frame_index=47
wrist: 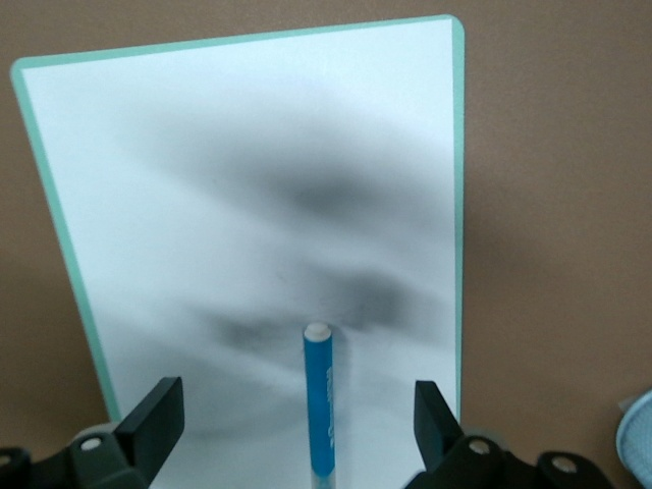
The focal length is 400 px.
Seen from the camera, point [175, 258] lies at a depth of 22.1 cm.
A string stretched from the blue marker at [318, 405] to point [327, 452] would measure 3.5 cm.
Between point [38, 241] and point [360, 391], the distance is 20.7 cm.
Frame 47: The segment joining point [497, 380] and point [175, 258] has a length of 20.3 cm.
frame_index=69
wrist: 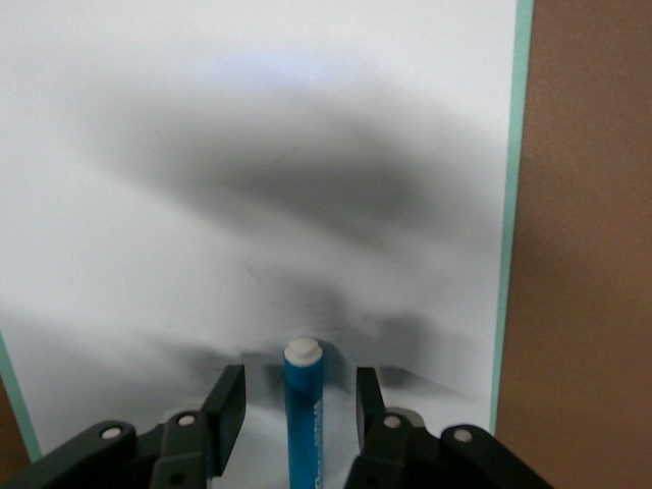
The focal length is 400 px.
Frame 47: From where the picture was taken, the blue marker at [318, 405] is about 22.6 cm away.
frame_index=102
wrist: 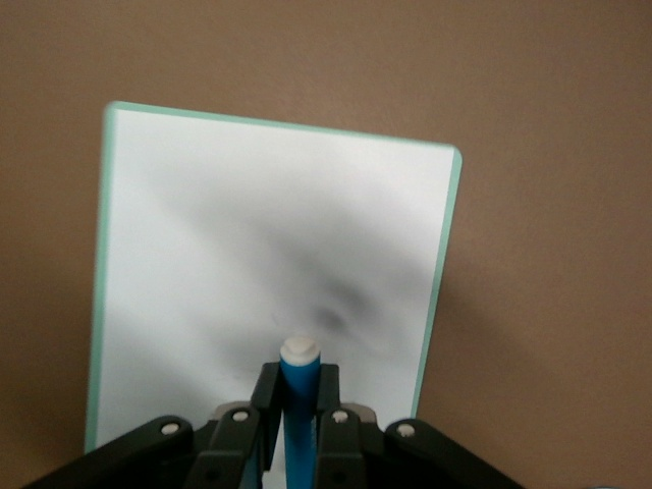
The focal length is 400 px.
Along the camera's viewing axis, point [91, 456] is 9.9 cm out.
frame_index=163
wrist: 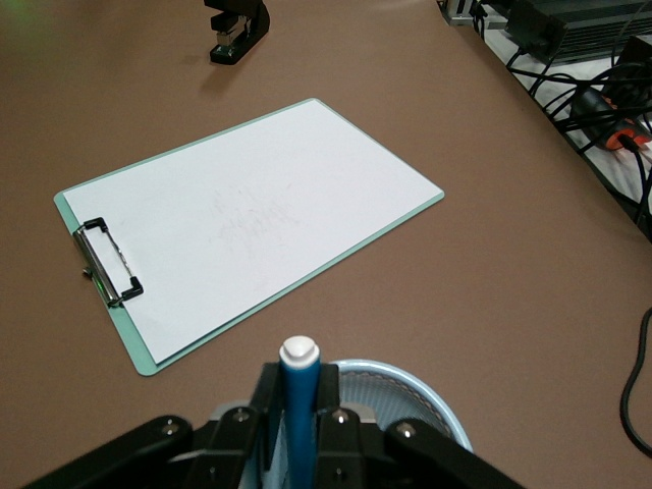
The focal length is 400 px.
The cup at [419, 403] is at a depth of 17.3 cm.
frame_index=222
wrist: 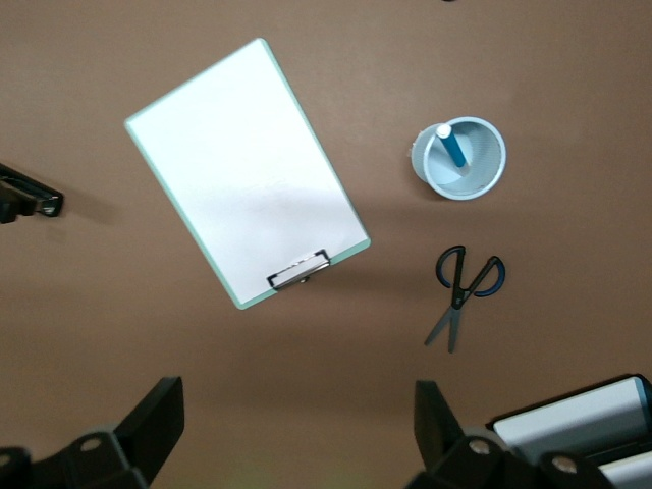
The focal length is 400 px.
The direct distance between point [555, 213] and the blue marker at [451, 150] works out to 20.1 cm.
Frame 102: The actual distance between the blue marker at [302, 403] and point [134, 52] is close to 23.1 cm.
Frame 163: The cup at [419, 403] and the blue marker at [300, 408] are 5.5 cm apart.
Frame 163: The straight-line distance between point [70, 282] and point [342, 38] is 52.4 cm.
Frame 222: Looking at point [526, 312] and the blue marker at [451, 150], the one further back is point [526, 312].
